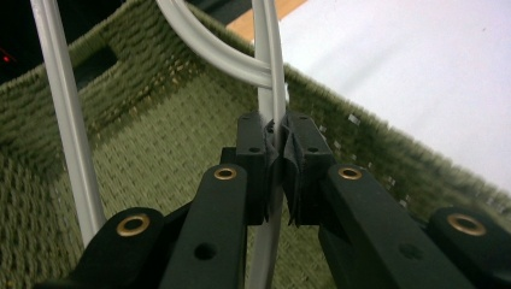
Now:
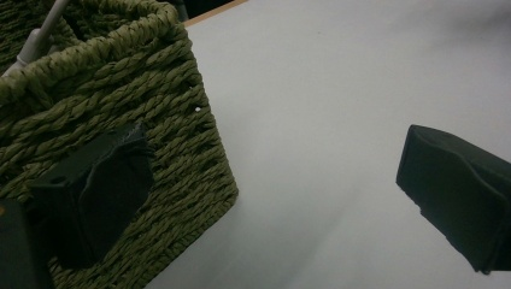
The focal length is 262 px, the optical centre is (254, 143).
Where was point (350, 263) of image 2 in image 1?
out of view
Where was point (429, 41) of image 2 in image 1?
out of view
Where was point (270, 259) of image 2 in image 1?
out of view
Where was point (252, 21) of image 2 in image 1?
out of view
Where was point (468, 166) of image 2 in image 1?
on the gripper
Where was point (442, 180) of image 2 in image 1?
on the gripper
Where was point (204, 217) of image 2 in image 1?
out of view
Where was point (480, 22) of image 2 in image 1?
out of view
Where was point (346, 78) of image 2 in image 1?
out of view
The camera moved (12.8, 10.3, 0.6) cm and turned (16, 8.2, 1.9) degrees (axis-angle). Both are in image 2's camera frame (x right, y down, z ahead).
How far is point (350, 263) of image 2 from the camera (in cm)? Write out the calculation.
In image 1: out of view, so can't triangulate
Depth ~ 13.4 cm
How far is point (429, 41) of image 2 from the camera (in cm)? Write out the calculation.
In image 1: out of view, so can't triangulate
Depth ~ 30.2 cm
